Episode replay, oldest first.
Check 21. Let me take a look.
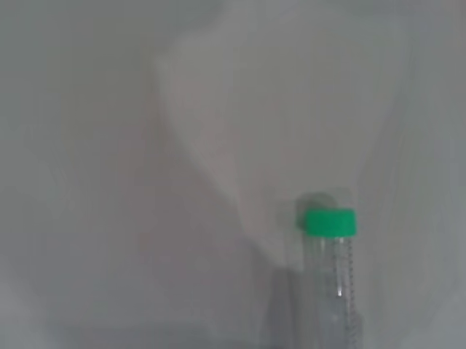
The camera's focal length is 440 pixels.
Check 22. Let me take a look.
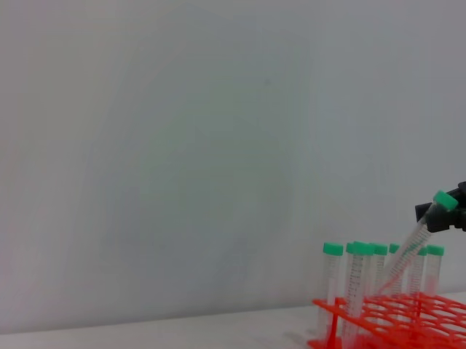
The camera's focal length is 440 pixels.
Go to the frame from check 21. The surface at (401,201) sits 23 centimetres from the camera.
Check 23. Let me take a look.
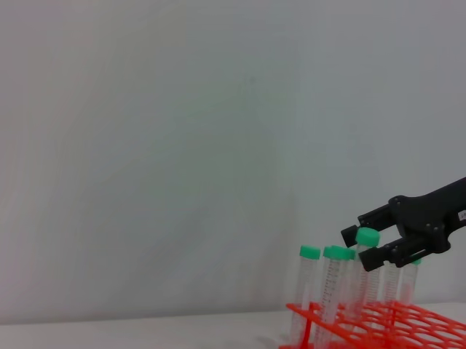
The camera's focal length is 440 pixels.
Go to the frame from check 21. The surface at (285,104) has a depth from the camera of 21 centimetres.
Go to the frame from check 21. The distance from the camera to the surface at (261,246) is 20 centimetres.
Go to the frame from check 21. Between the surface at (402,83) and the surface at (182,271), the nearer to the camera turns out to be the surface at (182,271).
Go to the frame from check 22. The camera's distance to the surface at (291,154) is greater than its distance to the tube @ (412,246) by 9 centimetres.
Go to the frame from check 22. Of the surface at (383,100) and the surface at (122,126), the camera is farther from the surface at (383,100).
